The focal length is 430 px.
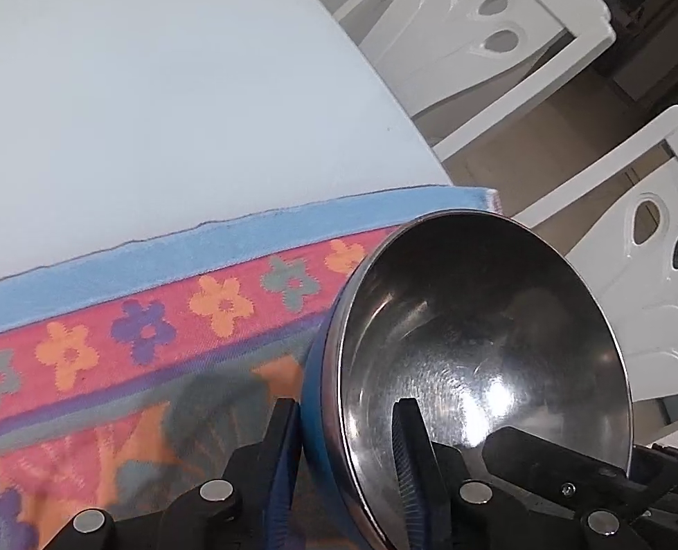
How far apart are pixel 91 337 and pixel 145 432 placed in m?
0.048

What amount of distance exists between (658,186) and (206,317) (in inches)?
19.74

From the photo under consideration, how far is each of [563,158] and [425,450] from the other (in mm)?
2585

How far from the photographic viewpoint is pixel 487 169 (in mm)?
1769

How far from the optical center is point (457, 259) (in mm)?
152

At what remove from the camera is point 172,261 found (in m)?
0.194

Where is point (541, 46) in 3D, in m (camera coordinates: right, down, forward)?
(0.251, -0.292, 0.434)

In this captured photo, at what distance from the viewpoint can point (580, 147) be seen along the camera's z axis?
2.425 metres

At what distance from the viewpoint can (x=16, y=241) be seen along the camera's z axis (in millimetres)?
169

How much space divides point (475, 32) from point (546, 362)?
52.1 centimetres

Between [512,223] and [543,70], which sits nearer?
[512,223]

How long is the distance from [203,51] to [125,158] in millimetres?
129

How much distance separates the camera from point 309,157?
0.882 feet

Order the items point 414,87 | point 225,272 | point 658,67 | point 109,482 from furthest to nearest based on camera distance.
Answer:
point 658,67
point 414,87
point 225,272
point 109,482

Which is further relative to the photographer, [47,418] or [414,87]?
[414,87]

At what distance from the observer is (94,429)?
0.473 ft

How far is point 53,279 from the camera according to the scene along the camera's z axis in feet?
0.547

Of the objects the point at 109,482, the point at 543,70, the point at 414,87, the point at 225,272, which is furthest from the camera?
the point at 414,87

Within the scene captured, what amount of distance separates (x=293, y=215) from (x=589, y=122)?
3.425m

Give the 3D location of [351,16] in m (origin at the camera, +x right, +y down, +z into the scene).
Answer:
(0.020, -0.445, 0.635)

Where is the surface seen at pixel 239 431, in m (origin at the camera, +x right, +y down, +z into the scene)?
(-0.042, 0.065, 0.167)

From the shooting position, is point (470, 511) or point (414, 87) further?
point (414, 87)

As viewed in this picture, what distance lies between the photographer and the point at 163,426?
0.156 m
